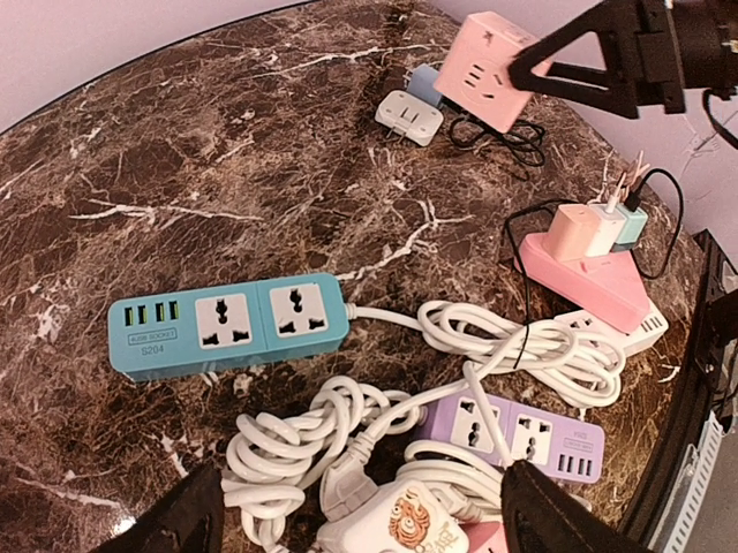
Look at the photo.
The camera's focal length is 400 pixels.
Starting at the camera, which would the arm touch after the shorter straight move, the pink block at <603, 285> or the pink plug at <486, 536>?
A: the pink block B: the pink plug
=> B
Should a stitched panorama frame go on the left or right edge to reveal more space on the side of the gripper opposite the blue power strip at <278, 319>?
A: left B: right
=> B
Which way, right or left in the image, would the pink plug at <486, 536> be shoved if the pink block at <603, 285> were pushed straight into it?
A: left B: right
=> A
If the robot grabbed the pink plug at <486, 536> when it meant to grab the blue power strip at <278, 319>, did it err to the right or left?
A: left B: right
=> B
Which of the blue power strip at <278, 319> or the pink plug at <486, 536> leaves more empty space between itself and the bottom of the image?
A: the blue power strip B: the pink plug
=> A
A curtain is raised over the photo from its bottom edge. Which of the pink plug at <486, 536> or the pink block at <603, 285> gets covered first?
A: the pink block B: the pink plug
=> B
